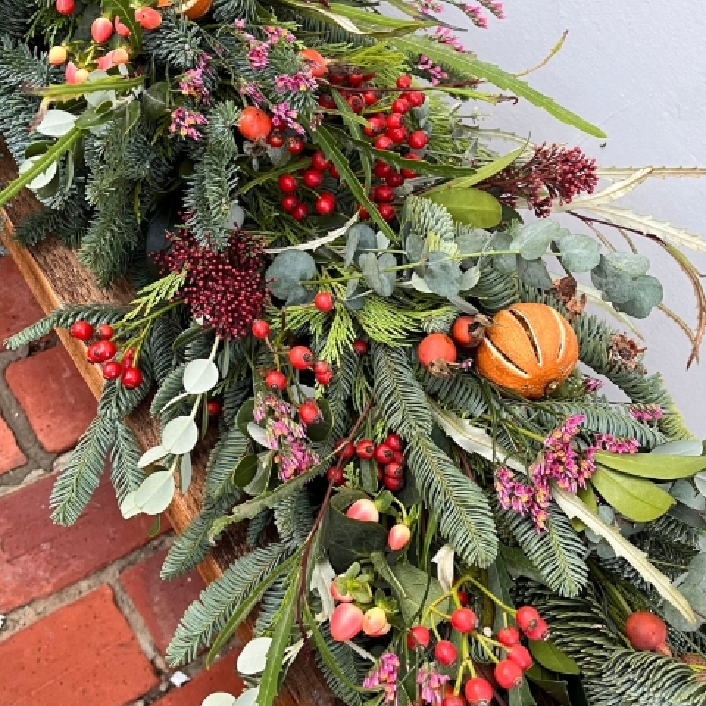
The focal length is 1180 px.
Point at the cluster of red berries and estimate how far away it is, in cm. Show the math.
Pixel: (378, 455)
Endpoints: (339, 458), (405, 462)
Apparent span = sqrt((405 - 339)**2 + (462 - 458)**2) = 66 px
Real span ~ 4.0 cm
Depth = focal length * real span / apparent span = 1180 * 4.0 / 66 = 71.5 cm
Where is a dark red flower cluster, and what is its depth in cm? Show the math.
Pixel: (546, 178)
Endpoints: (484, 187), (594, 166)
Apparent span = sqrt((594 - 484)**2 + (187 - 166)**2) = 112 px
Real span ~ 7.3 cm
Depth = focal length * real span / apparent span = 1180 * 7.3 / 112 = 76.9 cm
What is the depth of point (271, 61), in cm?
68.8
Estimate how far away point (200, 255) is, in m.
0.706
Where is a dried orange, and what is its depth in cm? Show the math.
Pixel: (528, 350)
Endpoints: (475, 361), (575, 340)
Apparent span = sqrt((575 - 475)**2 + (361 - 340)**2) = 102 px
Real span ~ 6.1 cm
Depth = focal length * real span / apparent span = 1180 * 6.1 / 102 = 70.6 cm
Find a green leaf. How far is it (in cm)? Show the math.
Pixel: (491, 77)
Endpoints: (394, 38), (606, 136)
Apparent span = sqrt((606 - 394)**2 + (136 - 38)**2) = 234 px
Real span ~ 14.7 cm
Depth = focal length * real span / apparent span = 1180 * 14.7 / 234 = 74.1 cm
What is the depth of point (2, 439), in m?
0.931
